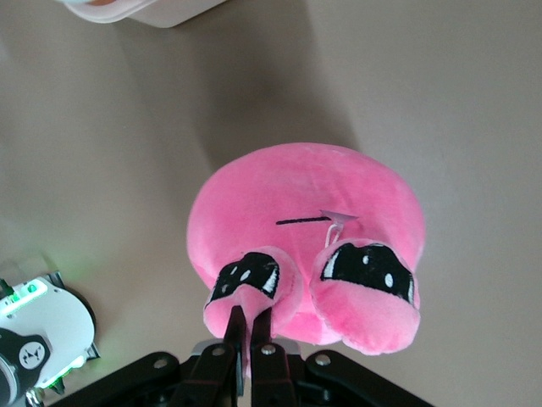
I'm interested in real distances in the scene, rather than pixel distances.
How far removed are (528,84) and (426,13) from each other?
0.148 m

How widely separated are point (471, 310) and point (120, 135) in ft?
1.908

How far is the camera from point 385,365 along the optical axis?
0.512 m

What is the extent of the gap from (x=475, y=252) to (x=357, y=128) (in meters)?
0.234

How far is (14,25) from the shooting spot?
0.494 metres

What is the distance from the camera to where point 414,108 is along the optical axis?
0.419 m

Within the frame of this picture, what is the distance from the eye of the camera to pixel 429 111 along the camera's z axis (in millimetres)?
416

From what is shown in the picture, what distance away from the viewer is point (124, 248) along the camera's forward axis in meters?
0.555

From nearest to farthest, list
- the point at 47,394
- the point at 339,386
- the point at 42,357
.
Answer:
the point at 339,386 < the point at 42,357 < the point at 47,394

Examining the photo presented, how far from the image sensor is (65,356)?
1.818 ft

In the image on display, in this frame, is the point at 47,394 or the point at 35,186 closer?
the point at 35,186

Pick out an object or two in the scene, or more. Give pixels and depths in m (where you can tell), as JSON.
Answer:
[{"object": "box", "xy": [143, 9]}, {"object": "toy", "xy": [305, 203], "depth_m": 0.209}]

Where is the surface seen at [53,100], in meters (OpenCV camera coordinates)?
(-0.345, -0.164, 0.510)

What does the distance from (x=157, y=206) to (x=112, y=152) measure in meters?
0.110

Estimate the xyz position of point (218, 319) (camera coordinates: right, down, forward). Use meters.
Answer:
(-0.025, 0.053, 0.152)

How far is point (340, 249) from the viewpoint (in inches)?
6.69

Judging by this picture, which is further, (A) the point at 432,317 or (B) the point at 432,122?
(A) the point at 432,317

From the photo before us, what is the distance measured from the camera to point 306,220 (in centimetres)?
20.3
